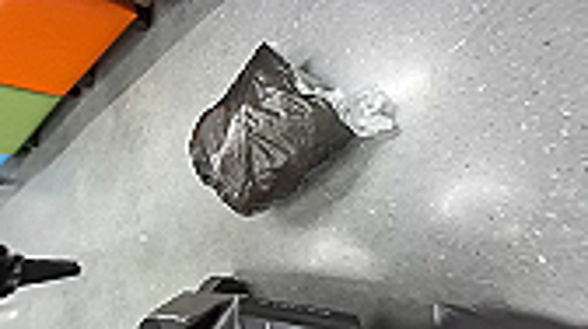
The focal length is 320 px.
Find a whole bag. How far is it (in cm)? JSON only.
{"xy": [264, 141], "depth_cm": 59.1}
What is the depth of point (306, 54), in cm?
79.3
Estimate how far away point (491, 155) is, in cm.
56.7
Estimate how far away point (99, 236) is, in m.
1.271
